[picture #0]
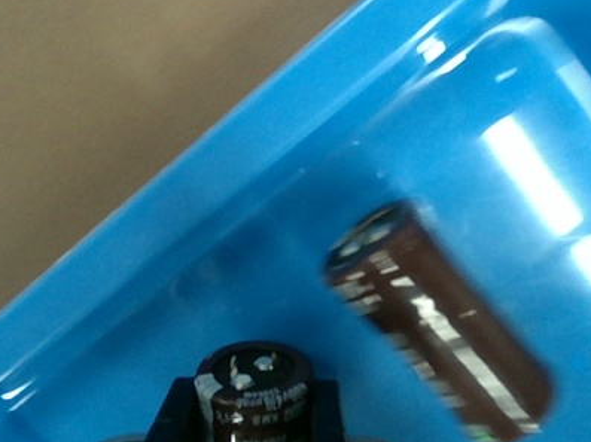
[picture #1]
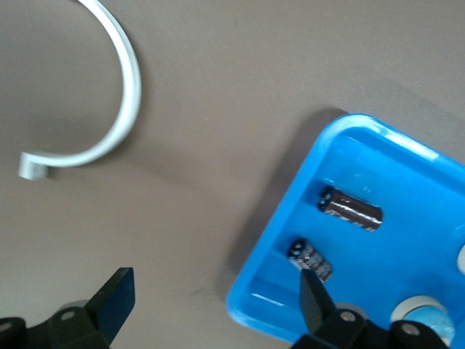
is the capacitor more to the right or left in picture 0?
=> right
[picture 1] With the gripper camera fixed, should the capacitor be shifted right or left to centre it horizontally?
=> left
